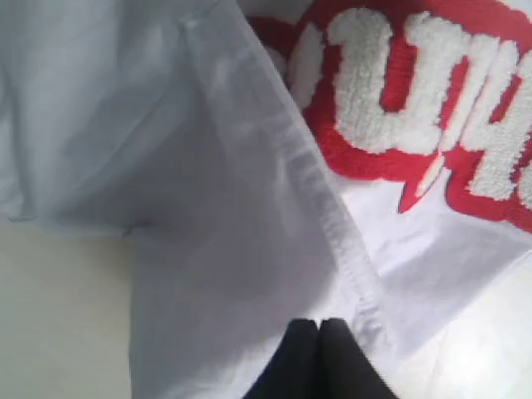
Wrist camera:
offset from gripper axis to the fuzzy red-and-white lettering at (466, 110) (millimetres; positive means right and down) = [+60, -45]
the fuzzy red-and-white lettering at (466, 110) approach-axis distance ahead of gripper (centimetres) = 8.9
